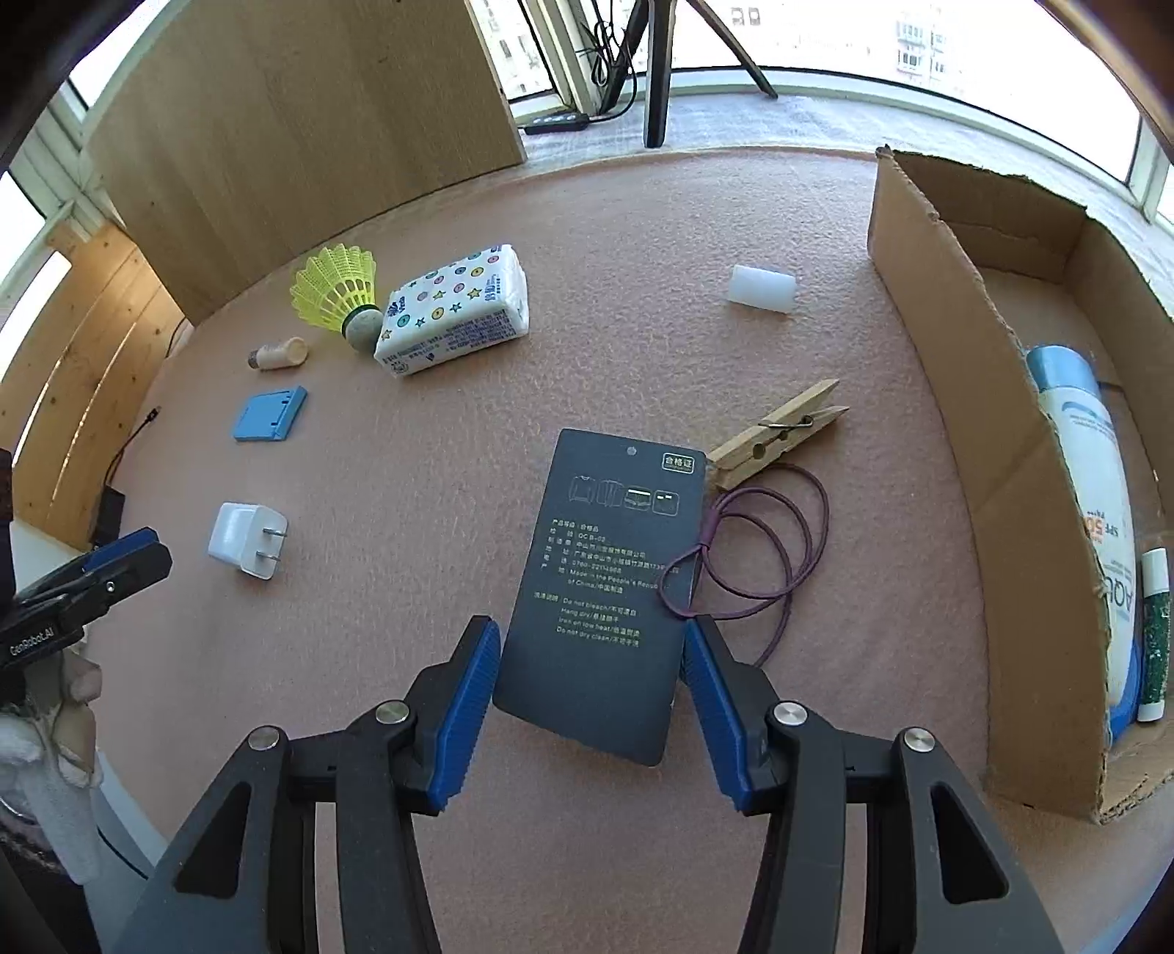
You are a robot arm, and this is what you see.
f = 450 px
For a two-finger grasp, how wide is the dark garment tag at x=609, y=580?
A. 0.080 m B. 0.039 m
B. 0.039 m
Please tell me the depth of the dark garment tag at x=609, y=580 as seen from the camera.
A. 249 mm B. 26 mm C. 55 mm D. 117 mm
D. 117 mm
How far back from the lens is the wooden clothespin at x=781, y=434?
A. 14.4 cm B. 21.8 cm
A. 14.4 cm
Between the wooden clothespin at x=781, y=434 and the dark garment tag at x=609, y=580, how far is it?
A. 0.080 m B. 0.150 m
A. 0.080 m
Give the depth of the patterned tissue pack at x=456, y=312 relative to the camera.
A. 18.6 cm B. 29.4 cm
A. 18.6 cm
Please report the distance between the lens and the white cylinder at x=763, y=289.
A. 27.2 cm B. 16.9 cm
B. 16.9 cm
